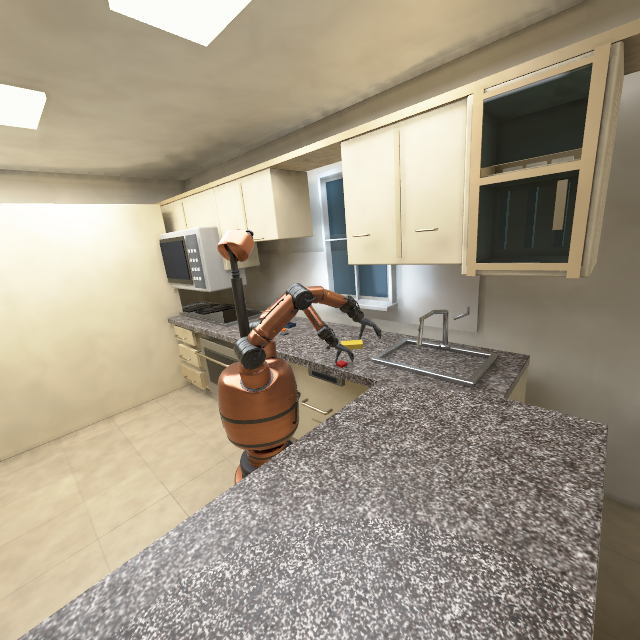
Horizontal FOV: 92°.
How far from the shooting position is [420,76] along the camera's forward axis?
6.540ft

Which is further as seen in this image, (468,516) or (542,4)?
(542,4)

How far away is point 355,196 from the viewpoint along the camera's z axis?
1.828m

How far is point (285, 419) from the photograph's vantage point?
145.3 centimetres

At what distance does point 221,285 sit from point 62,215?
1.562 metres

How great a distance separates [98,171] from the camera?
3565mm

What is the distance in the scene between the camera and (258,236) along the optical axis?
256.7 centimetres

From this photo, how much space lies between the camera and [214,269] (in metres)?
3.002

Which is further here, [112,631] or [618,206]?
[618,206]

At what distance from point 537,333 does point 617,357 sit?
37.9cm

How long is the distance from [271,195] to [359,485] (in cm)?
206.2

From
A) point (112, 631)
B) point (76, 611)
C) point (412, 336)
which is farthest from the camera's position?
point (412, 336)

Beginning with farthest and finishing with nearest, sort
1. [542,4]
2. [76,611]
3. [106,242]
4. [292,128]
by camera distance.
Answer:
[106,242] > [292,128] > [542,4] > [76,611]

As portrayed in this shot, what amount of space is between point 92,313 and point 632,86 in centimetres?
424.1

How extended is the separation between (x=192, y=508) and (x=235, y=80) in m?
2.763

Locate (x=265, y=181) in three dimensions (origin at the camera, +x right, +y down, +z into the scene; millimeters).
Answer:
(-416, -1058, 2336)

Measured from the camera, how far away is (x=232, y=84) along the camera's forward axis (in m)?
1.897

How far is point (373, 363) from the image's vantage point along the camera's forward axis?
6.145ft

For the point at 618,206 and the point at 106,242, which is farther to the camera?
the point at 106,242

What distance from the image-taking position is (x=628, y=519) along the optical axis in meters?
1.733

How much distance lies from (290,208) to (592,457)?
228.3cm

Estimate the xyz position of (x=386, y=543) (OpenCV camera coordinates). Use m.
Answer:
(0.172, 0.579, 0.792)

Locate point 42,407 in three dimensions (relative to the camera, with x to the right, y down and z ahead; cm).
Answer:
(-264.5, 83.4, 291.5)
